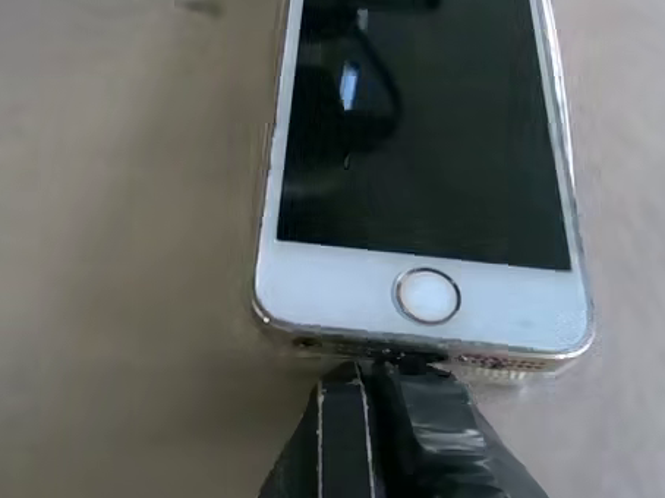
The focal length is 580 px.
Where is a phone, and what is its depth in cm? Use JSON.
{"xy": [419, 230], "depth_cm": 9.9}
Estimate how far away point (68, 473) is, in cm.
9.4
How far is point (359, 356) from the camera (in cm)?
9.6
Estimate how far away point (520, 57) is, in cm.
11.7
